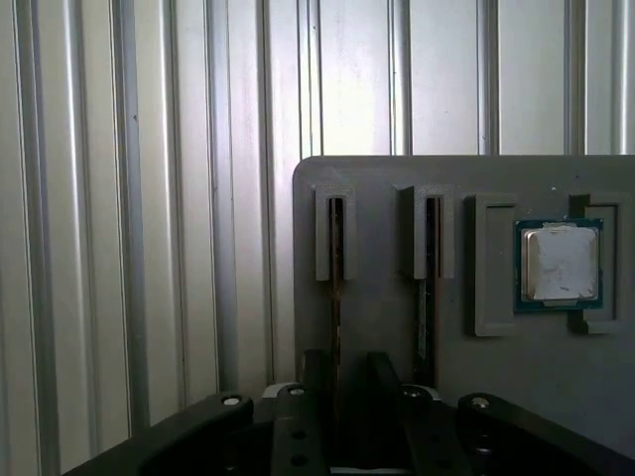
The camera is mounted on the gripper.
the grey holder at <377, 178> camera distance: 163 mm
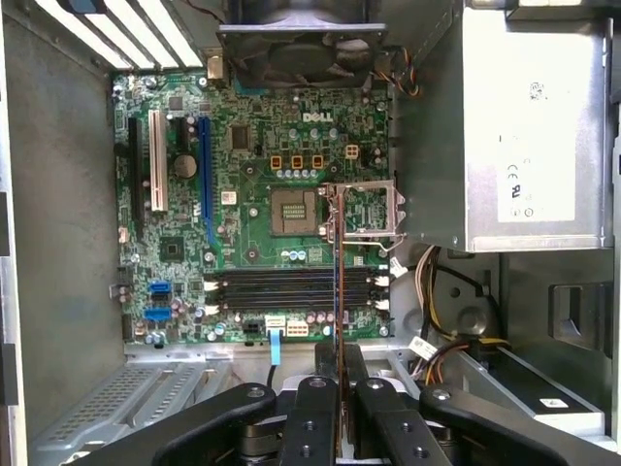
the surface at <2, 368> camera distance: 194 mm
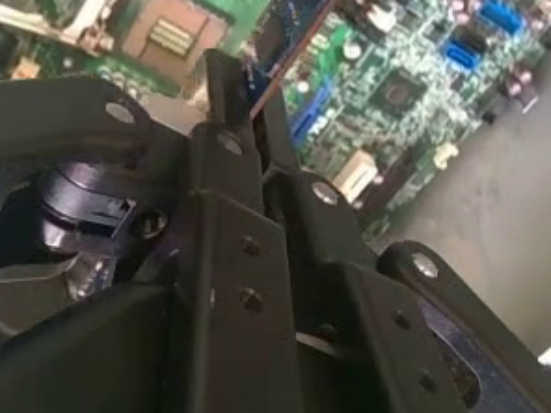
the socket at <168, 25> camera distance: 336 mm
